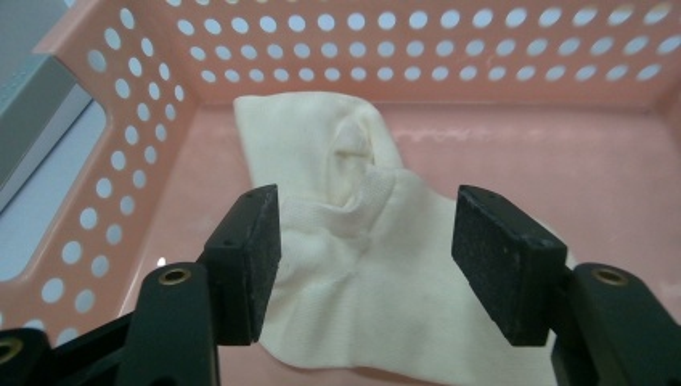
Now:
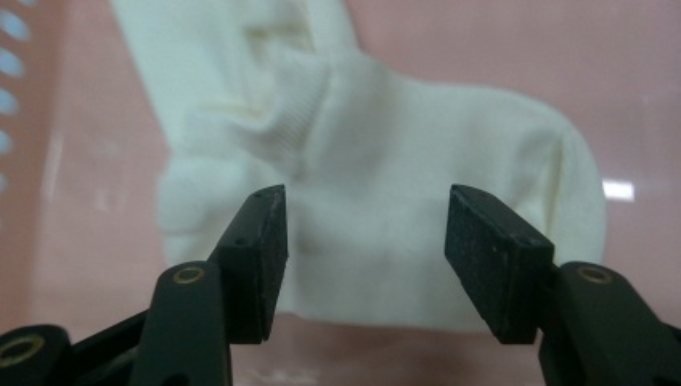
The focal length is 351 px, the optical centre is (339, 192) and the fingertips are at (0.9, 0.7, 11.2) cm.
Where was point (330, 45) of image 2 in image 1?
[387, 168]
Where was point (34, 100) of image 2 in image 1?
[155, 181]
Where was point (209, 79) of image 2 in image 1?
[300, 179]
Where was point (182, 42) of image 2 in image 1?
[283, 153]
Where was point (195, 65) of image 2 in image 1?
[290, 169]
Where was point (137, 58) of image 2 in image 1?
[248, 160]
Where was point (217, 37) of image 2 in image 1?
[310, 153]
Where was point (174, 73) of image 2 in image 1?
[274, 172]
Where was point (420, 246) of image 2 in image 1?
[453, 316]
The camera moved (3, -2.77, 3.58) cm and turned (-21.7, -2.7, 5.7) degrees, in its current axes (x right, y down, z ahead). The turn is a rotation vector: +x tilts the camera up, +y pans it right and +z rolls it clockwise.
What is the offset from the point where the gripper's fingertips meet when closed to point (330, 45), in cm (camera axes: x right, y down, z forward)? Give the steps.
Match in image 1: (387, 168)
Lens distortion: small
With the camera's turn undone = (387, 168) rotated by (21.7, 2.7, -5.7) degrees = (400, 17)
Shift in x = 400 − 330 = 70 px
Pixels from centre = 400 − 339 = 61 px
Depth = (focal length × move right − pixels from centre × move ahead) ÷ shift = (351 × 3 − 61 × 3.58) ÷ 70 = (1053 − 218.38) ÷ 70 = 834.62 ÷ 70 = 11.9 cm
Right of the camera = (x − centre x) × depth ÷ focal length = (330 − 339) × 11.9 ÷ 351 = -0.3 cm
Down from the camera = (y − centre y) × depth ÷ focal length = (45 − 192) × 11.9 ÷ 351 = -5.0 cm
From the fingertips = (right, down, depth) − fingertips = (-0.3, -5.0, 11.9) − (0.9, 0.7, 11.2) = (-1.2, -5.7, 0.7) cm
Between the fingers? no
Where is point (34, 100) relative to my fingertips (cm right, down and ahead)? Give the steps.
Match in image 1: (155, 181)
Lens distortion: small
With the camera's turn undone = (155, 181) rotated by (21.7, 2.7, -5.7) degrees = (155, 61)
Shift in x = 155 − 34 = 121 px
Pixels from centre = 155 − 339 = -184 px
Depth = (focal length × move right − pixels from centre × move ahead) ÷ shift = (351 × 3 − (-184) × 3.58) ÷ 121 = (1053 − (-658.72)) ÷ 121 = 1711.72 ÷ 121 = 14.1 cm
Right of the camera = (x − centre x) × depth ÷ focal length = (34 − 339) × 14.1 ÷ 351 = -12.3 cm
Down from the camera = (y − centre y) × depth ÷ focal length = (100 − 192) × 14.1 ÷ 351 = -3.7 cm
From the fingertips = (right, down, depth) − fingertips = (-12.3, -3.7, 14.1) − (0.9, 0.7, 11.2) = (-13.2, -4.4, 2.9) cm
Between the fingers? no
